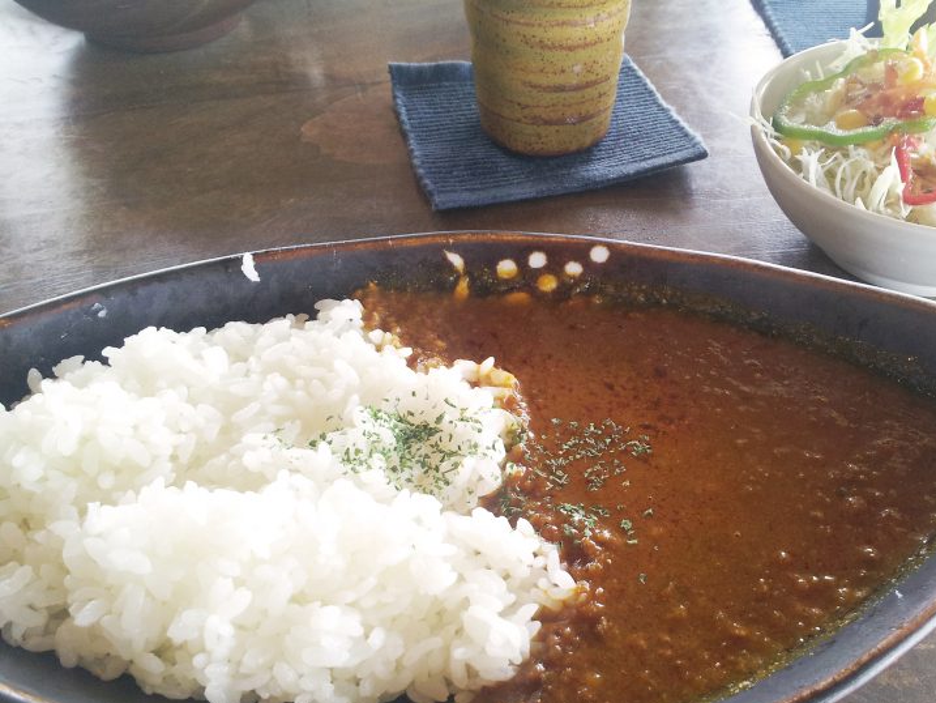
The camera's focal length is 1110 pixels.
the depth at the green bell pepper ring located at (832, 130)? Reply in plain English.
The camera is separated from the green bell pepper ring located at (832, 130) by 40.1 cm.
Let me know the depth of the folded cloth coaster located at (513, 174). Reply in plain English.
Relative to the camera, the folded cloth coaster located at (513, 174) sits at a depth of 44.0 cm.
